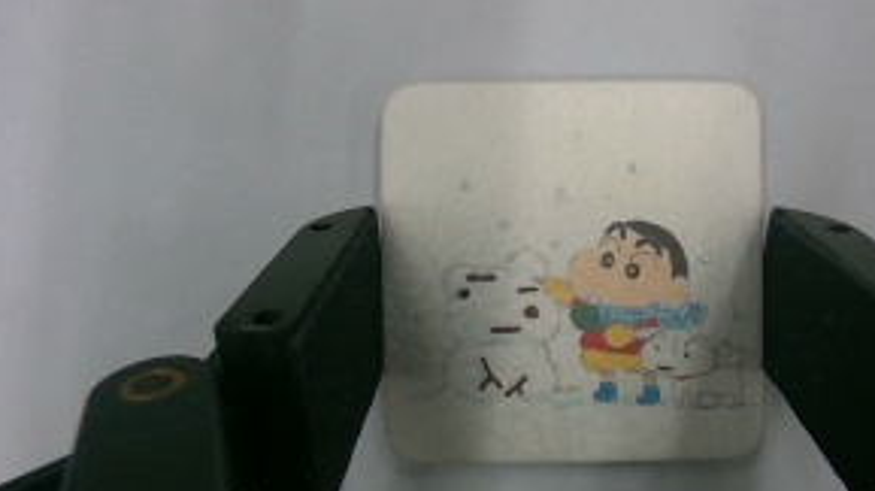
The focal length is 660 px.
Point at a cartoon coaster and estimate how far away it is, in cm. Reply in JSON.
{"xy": [573, 189], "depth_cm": 10.0}
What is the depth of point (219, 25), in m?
0.104
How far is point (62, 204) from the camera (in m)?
0.105
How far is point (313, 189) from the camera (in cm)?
10.5
